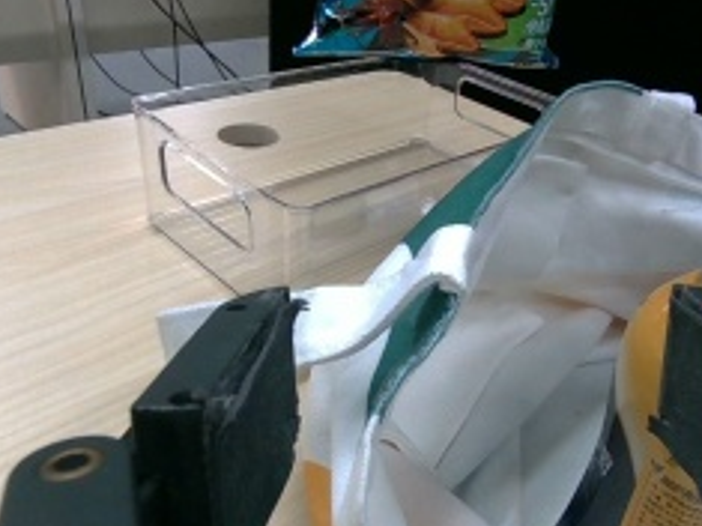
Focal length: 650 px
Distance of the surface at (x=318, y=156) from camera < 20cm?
no

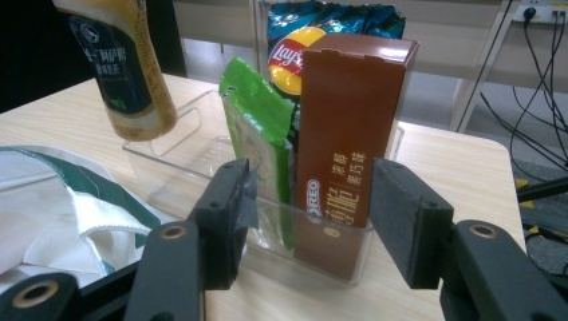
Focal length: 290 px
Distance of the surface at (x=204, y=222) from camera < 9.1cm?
yes

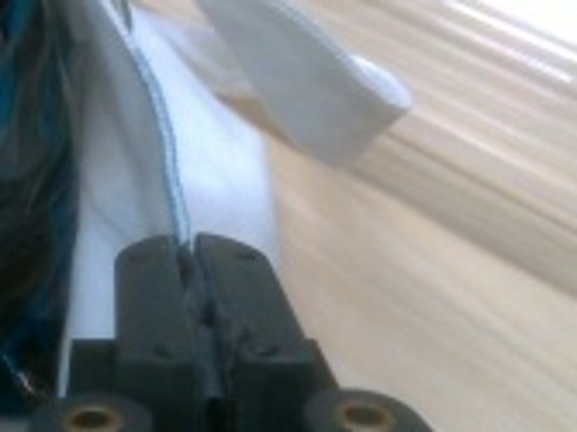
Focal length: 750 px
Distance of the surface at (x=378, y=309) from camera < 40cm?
yes

